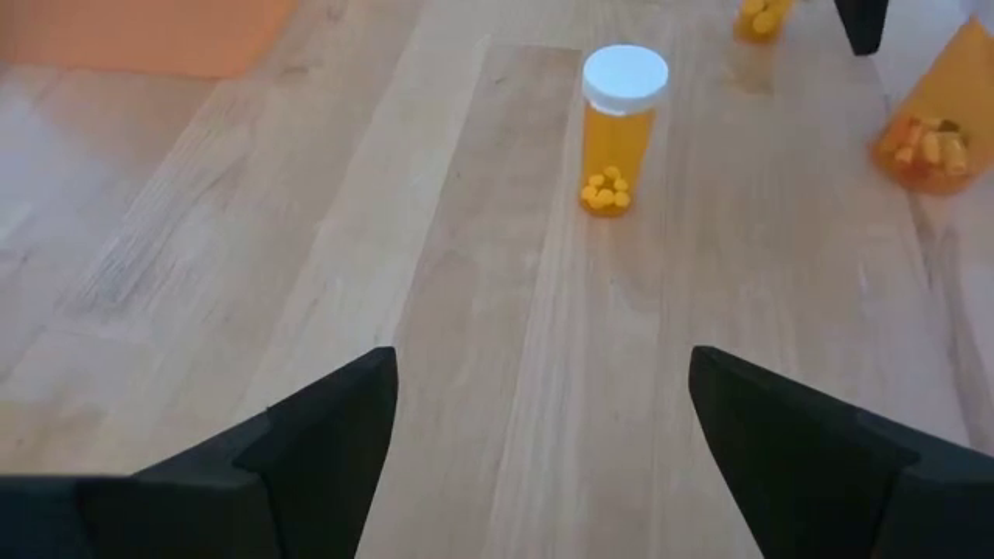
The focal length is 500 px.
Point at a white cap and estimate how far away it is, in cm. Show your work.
Location: (626, 72)
Opposite edges: (584, 79), (667, 79)
Span in pixels = 667 − 584 = 83 px
Actual span ≈ 2.5 cm
Depth = focal length × actual span / span in pixels = 500 × 2.5 / 83 = 15.1 cm
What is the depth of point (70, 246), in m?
0.22
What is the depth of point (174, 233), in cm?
21.6
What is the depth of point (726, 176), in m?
0.21
